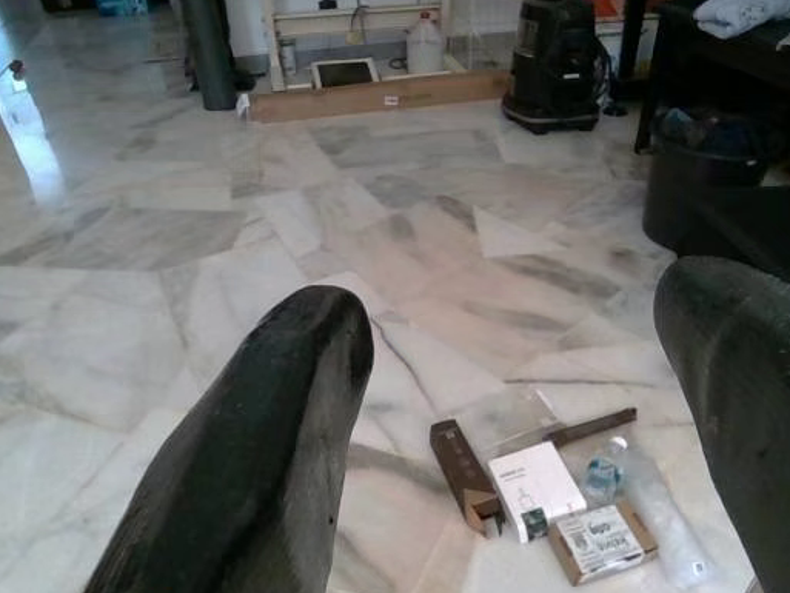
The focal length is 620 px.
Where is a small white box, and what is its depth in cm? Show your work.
Position in the image: (533, 482)
Edge pixels: (517, 452), (551, 521)
Apparent span = √((551 - 517)² + (521 - 452)²) = 77 px
Real span ≈ 11.5 cm
Distance from the camera = focal length × real span / apparent span = 620 × 11.5 / 77 = 92.6 cm
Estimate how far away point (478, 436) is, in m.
1.03
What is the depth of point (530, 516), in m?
0.88
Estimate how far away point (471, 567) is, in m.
0.85
